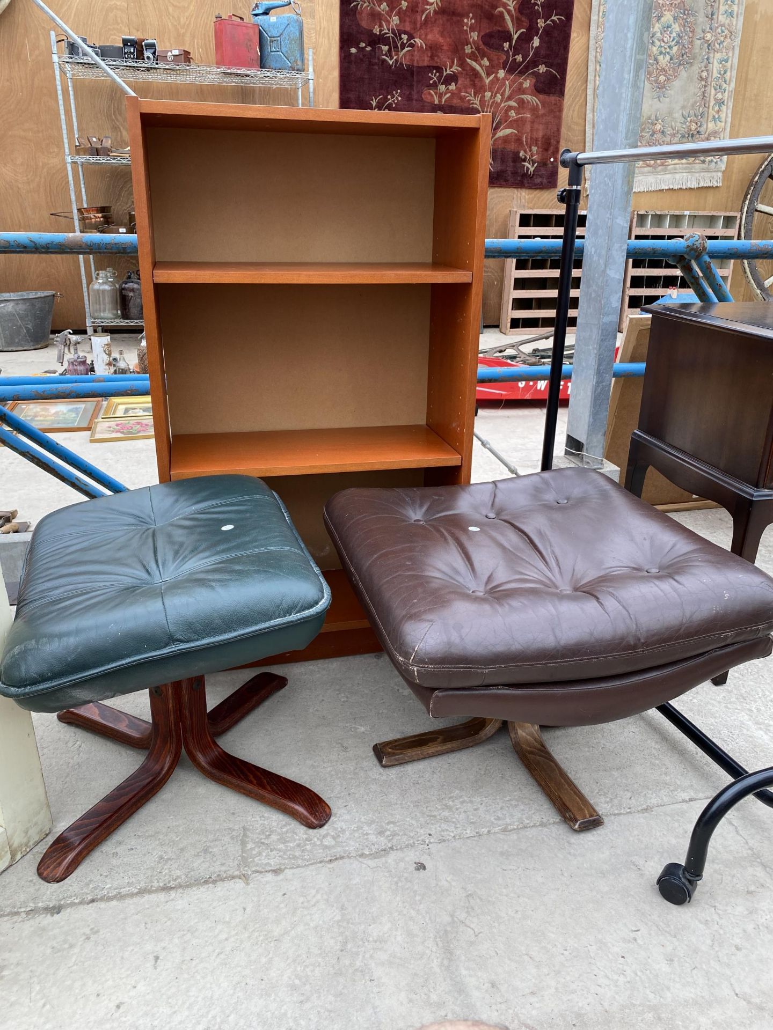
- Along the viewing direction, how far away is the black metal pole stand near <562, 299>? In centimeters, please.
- 206 cm
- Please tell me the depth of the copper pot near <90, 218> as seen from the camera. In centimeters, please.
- 486 cm
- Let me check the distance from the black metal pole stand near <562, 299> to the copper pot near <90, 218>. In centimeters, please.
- 343 cm
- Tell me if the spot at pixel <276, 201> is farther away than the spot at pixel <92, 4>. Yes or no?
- no
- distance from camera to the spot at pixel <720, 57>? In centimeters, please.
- 562 cm
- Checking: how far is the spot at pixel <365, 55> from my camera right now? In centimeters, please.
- 511 cm
